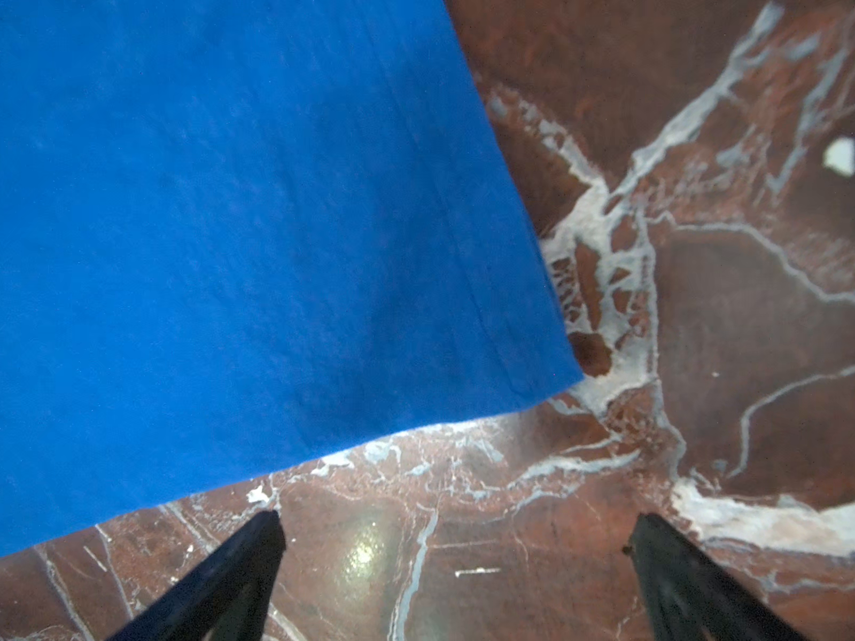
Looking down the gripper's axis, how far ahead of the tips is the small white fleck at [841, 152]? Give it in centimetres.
2.1 centimetres

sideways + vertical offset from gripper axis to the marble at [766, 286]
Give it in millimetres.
77 millimetres to the right / 56 millimetres up

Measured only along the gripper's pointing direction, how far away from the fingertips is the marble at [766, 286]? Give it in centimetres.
1.9 centimetres

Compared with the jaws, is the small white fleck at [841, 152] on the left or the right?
right

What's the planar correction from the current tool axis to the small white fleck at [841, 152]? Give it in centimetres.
8.4 centimetres to the right / 8.3 centimetres up

